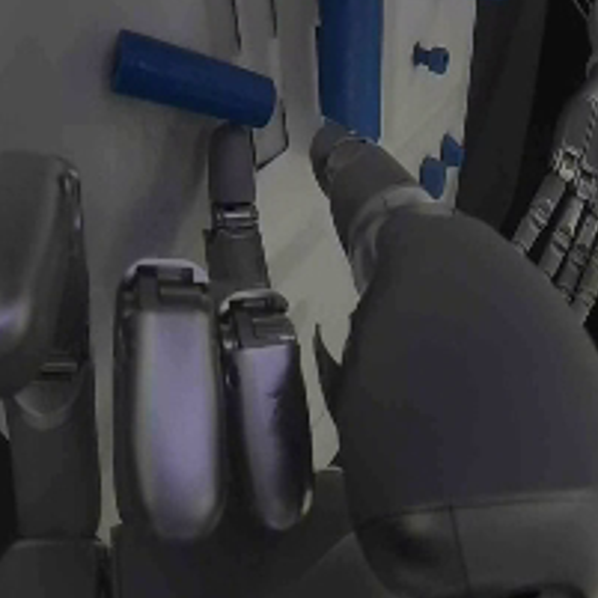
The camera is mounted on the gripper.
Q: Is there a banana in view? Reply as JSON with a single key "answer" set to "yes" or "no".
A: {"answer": "no"}
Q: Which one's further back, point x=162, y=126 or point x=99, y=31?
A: point x=162, y=126
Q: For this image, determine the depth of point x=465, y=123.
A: 13.9in
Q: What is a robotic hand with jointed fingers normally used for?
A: Grasping and handling objects
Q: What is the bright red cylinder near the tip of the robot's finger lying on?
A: The cylinder is blue, not red, and it lies on a pale grey surface.
